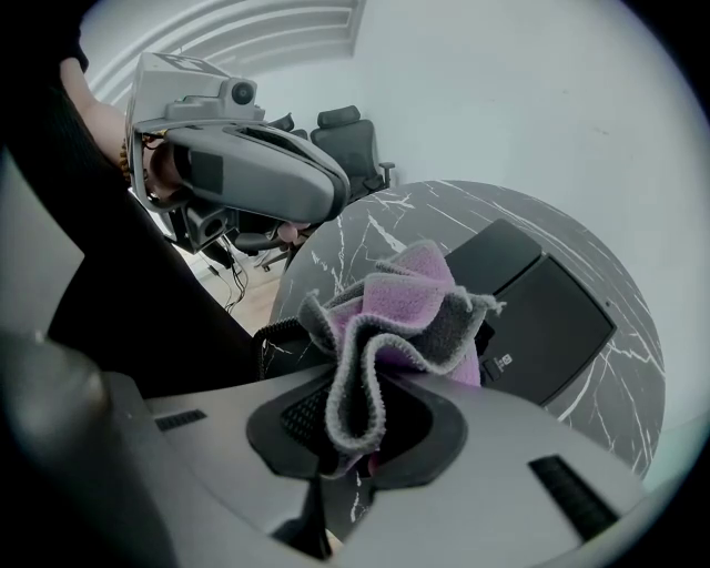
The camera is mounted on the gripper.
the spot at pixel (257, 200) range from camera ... 6 cm.
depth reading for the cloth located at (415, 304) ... 10 cm.
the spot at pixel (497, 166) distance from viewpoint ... 46 cm.
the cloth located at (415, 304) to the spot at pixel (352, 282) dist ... 14 cm.
